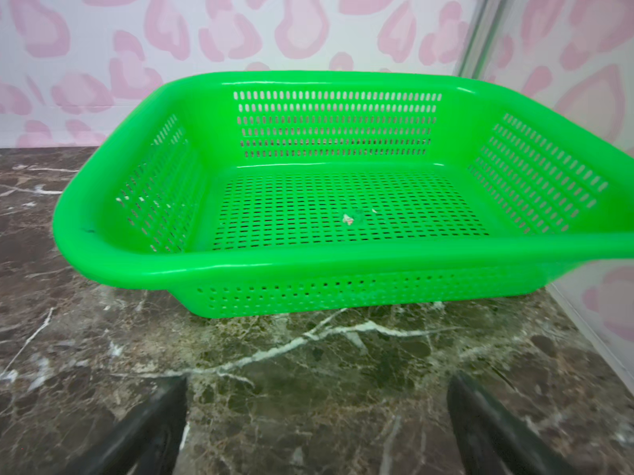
Prompt: How far away does the point at 320,116 sit from the point where this was shot?
Response: about 12.3 inches

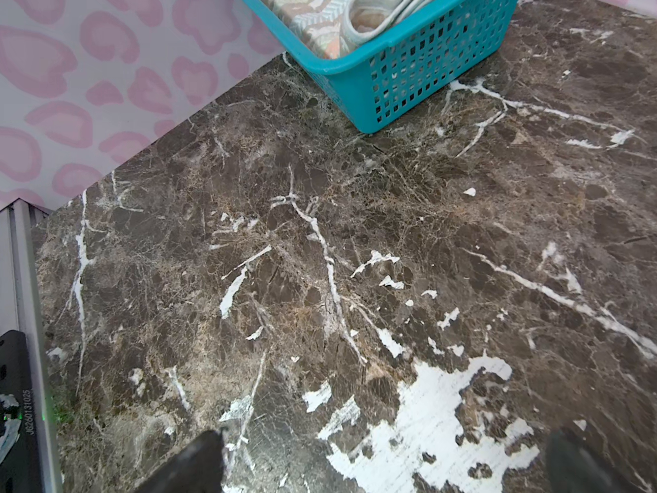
Prompt: How far away does the point at 600,143 sit from the point where this was shot?
Response: about 10.6 inches

